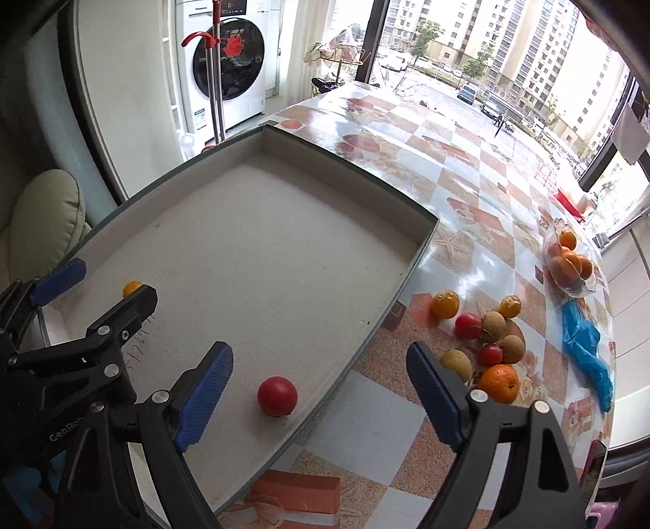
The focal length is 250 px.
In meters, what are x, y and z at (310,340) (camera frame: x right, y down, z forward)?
(-0.009, 0.050, 0.160)

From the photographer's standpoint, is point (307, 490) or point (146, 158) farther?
point (146, 158)

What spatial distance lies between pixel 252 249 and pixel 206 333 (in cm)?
7.4

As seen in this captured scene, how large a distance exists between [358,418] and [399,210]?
0.174 m

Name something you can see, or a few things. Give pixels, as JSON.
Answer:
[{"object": "yellow fruit", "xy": [132, 288]}]

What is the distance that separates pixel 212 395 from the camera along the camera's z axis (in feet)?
0.269

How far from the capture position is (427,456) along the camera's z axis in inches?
4.94

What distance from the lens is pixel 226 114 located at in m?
1.148

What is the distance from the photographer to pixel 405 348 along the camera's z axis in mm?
169

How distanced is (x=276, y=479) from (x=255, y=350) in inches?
3.40

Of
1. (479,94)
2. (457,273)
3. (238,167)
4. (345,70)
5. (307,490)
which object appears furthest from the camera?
(479,94)

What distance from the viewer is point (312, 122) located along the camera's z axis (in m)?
0.331

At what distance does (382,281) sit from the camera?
0.195 m

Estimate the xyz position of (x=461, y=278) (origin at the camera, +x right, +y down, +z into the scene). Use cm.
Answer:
(12.9, 1.2, 21.3)

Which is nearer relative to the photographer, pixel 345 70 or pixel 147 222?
pixel 147 222

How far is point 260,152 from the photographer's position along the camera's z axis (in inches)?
10.26

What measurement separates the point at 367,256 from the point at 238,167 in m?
0.164

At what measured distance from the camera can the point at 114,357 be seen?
7.1 cm
